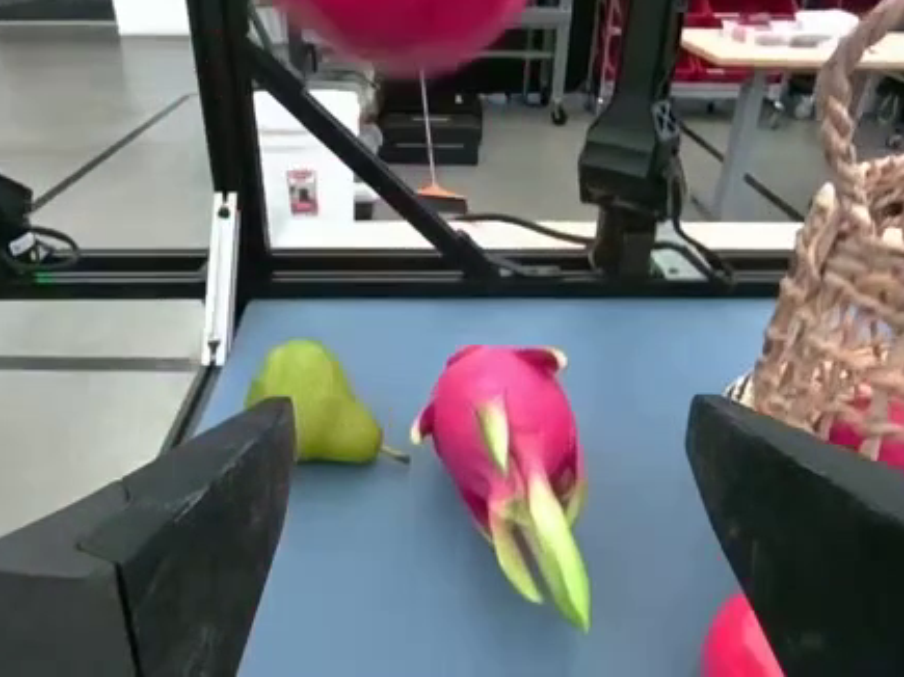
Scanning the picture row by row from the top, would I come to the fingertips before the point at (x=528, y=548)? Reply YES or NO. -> YES.
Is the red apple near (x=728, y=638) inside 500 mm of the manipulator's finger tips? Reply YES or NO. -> YES.
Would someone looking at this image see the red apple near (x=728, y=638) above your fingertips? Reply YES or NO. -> NO.
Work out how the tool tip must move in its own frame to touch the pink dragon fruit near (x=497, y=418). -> Right 27 mm / down 124 mm / forward 215 mm.
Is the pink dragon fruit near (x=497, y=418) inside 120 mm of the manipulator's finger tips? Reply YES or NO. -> NO.
